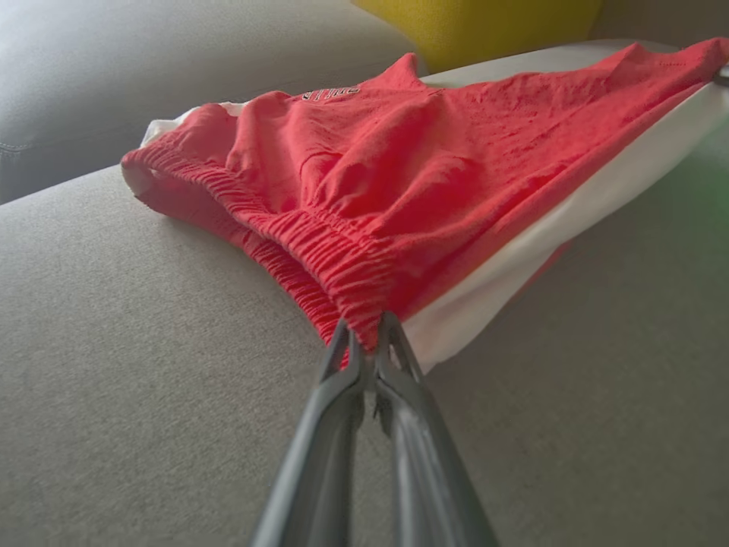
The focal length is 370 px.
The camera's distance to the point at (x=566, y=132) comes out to 8.6 inches.
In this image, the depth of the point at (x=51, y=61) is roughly 16.8 inches.
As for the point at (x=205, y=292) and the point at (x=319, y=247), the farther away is the point at (x=205, y=292).
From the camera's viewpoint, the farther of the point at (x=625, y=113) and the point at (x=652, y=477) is the point at (x=625, y=113).
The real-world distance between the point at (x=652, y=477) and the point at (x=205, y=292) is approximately 7.7 inches.
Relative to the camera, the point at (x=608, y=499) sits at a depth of 4.9 inches.
